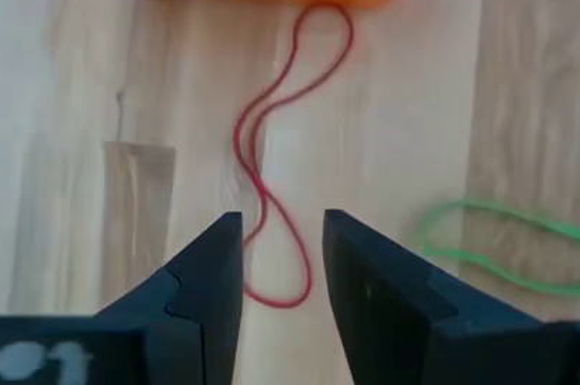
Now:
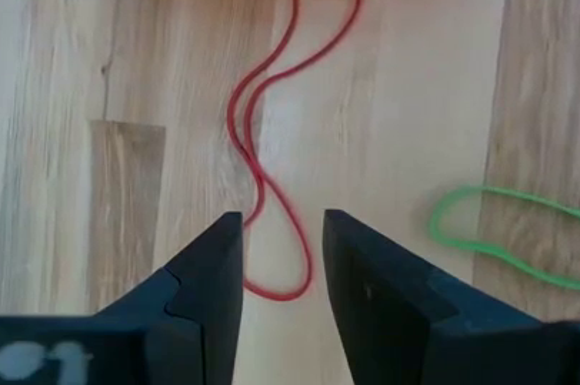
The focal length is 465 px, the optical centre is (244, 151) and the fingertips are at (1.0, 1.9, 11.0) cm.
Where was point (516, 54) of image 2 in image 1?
[490, 85]
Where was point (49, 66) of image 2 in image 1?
[66, 94]
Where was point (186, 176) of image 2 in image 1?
[194, 193]
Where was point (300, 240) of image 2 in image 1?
[300, 251]
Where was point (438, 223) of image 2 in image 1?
[426, 235]
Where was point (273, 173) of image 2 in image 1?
[275, 190]
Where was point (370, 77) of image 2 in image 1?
[363, 103]
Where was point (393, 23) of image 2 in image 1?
[382, 55]
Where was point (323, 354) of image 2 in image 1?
[323, 359]
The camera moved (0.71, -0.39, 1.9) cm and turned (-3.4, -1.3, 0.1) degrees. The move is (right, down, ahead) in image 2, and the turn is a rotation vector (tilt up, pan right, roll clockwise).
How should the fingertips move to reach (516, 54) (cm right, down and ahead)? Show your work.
Same point in image 1: (490, 85)
Lens distortion: small
Without the rotation = (490, 85) rotated by (3.4, 1.3, -0.1) degrees = (506, 55)
Disparity in x = 506 - 516 = -10 px
Pixels from centre = 506 - 244 = 262 px
Depth = (focal length × move right - pixels from centre × move ahead) / disparity = (465 × 0.71 - 262 × 1.9) / (-10) = (330.15 - 497.8) / (-10) = -167.65 / (-10) = 16.8 cm
Right of the camera = (x - centre x) × depth / focal length = (516 - 244) × 16.8 / 465 = 9.8 cm
Down from the camera = (y - centre y) × depth / focal length = (54 - 151) × 16.8 / 465 = -3.5 cm
Offset = (right, down, depth) - fingertips = (9.8, -3.5, 16.8) - (1.0, 1.9, 11.0) = (8.8, -5.4, 5.8) cm
Between the fingers? no
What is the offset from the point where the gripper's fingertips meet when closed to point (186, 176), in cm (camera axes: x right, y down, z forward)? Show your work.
Same point in image 1: (194, 193)
Lens distortion: small
Without the rotation = (194, 193) rotated by (3.4, 1.3, -0.1) degrees = (205, 165)
Disparity in x = 205 - 186 = 19 px
Pixels from centre = 205 - 244 = -39 px
Depth = (focal length × move right - pixels from centre × move ahead) / disparity = (465 × 0.71 - (-39) × 1.9) / 19 = (330.15 - (-74.1)) / 19 = 404.25 / 19 = 21.3 cm
Right of the camera = (x - centre x) × depth / focal length = (186 - 244) × 21.3 / 465 = -2.7 cm
Down from the camera = (y - centre y) × depth / focal length = (176 - 151) × 21.3 / 465 = 1.1 cm
Offset = (right, down, depth) - fingertips = (-2.7, 1.1, 21.3) - (1.0, 1.9, 11.0) = (-3.7, -0.8, 10.3) cm
Between the fingers? no
